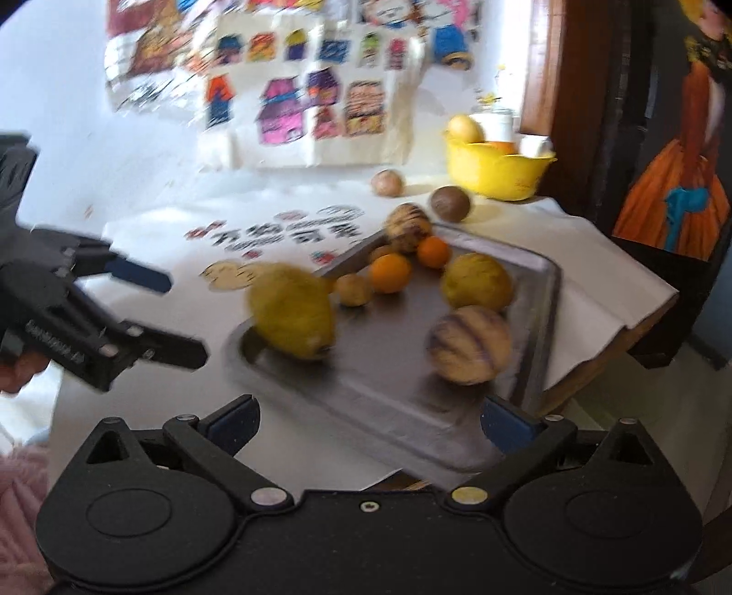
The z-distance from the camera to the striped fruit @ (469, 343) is 0.197 metres.
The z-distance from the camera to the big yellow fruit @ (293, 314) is 0.202 metres.
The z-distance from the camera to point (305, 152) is 0.495 metres.
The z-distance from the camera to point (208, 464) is 0.062 metres.
